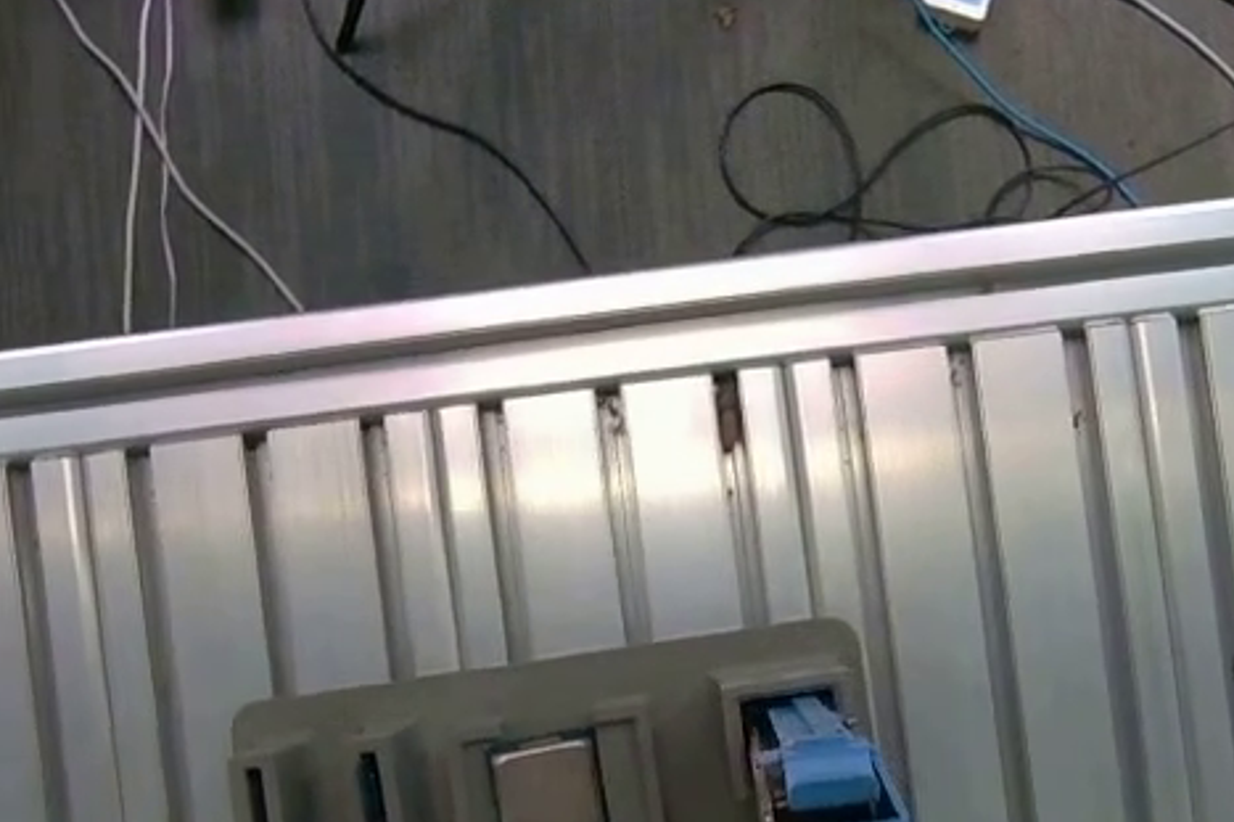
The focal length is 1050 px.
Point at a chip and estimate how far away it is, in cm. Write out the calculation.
Position in the image: (543, 791)
Edges: (499, 802), (598, 788)
Span in pixels = sqrt((598 - 499)^2 + (802 - 788)^2) = 100 px
Actual span ≈ 3.1 cm
Depth = focal length * actual span / span in pixels = 1050 * 3.1 / 100 = 32.5 cm
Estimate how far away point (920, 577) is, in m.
0.354
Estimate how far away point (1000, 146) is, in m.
1.207
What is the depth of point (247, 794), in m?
0.318
